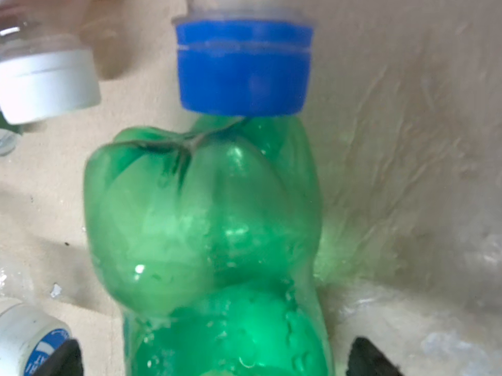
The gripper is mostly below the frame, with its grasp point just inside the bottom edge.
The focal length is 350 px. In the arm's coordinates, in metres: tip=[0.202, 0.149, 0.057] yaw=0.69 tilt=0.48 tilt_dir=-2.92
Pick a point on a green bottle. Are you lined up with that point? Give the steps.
Green bottle: at (208, 248)
Where the gripper would land: (260, 280)
Gap right in the picture ~ 0.005 m, after correcting for the viewing angle (in raw pixels, the point is left of the landing spot)
Gap up in the picture ~ 0.039 m
Picture right, in the arm's axes = (cos(yaw), sin(yaw)) = (cos(0.69), sin(0.69)) = (0.771, 0.637)
Picture up, in the arm's axes = (-sin(yaw), cos(yaw)) = (-0.637, 0.771)
Move = gap right * picture right + gap up * picture up = 0.005 * (0.771, 0.637) + 0.039 * (-0.637, 0.771) = (-0.021, 0.033) m
Target = tip + move = (0.202, 0.149) + (-0.021, 0.033) = (0.181, 0.182) m
Length of the move = sqrt((-0.021)**2 + 0.033**2) = 0.039 m
Lined up (within 0.02 m)? 0.039 >= 0.02, so no
